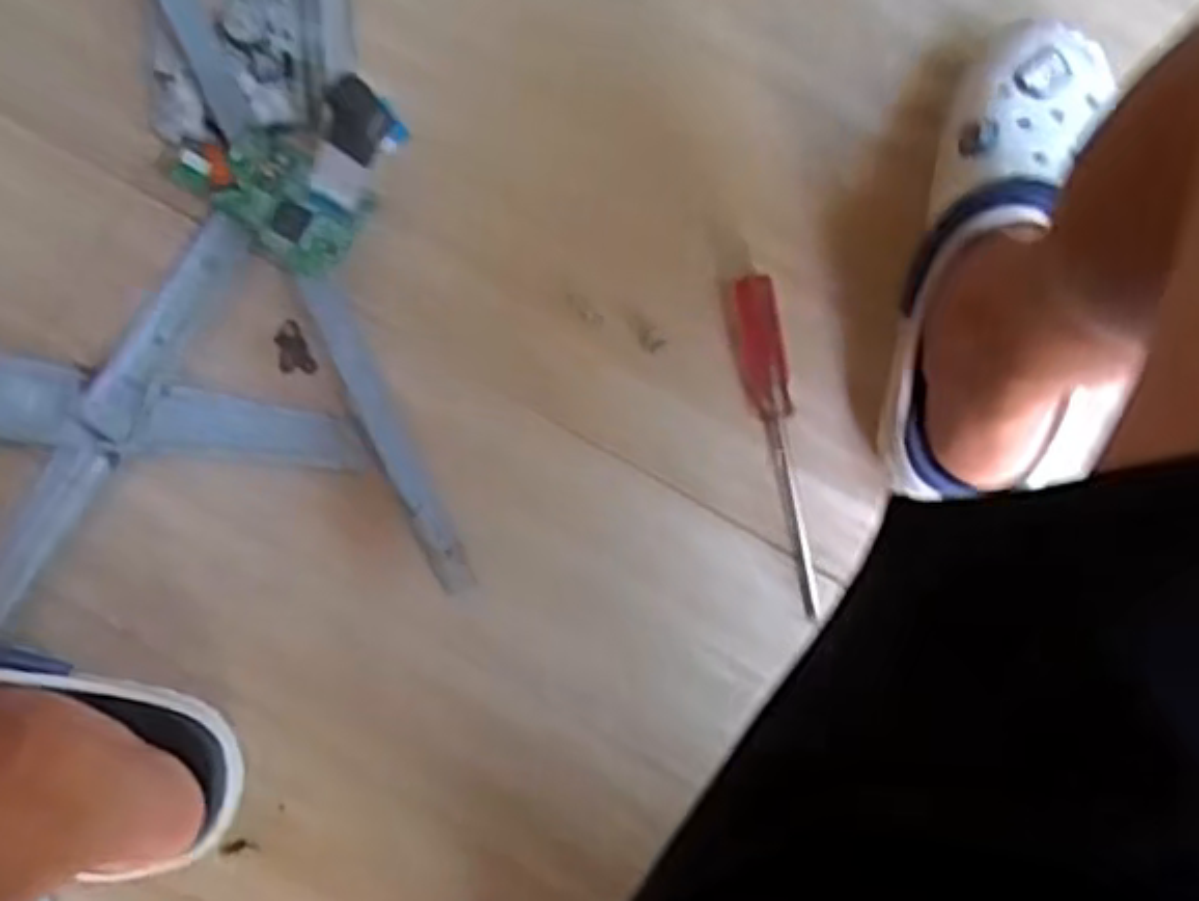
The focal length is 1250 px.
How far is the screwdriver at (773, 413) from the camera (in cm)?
68.3
